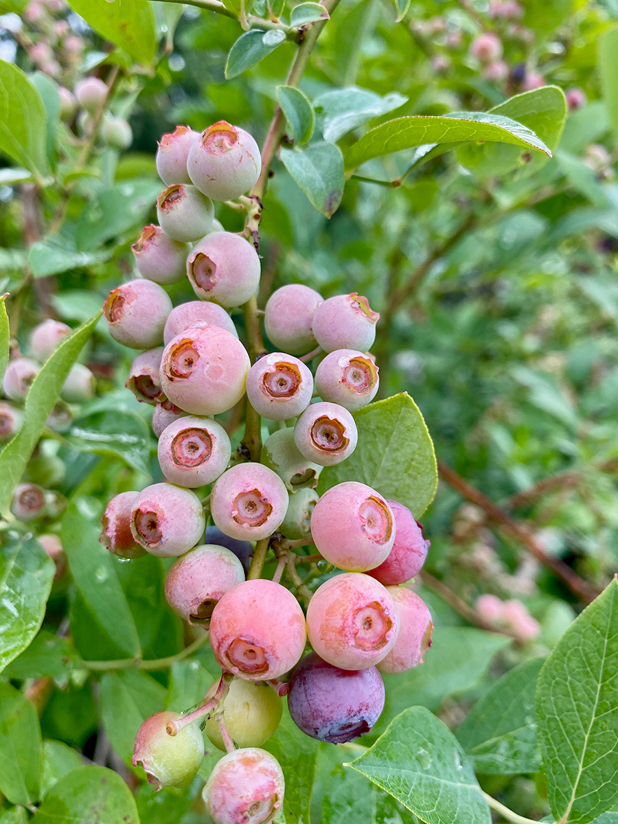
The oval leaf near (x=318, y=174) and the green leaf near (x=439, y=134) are 21 mm apart.
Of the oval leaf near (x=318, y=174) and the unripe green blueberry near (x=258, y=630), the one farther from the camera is the oval leaf.
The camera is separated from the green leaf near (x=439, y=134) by 132 mm.
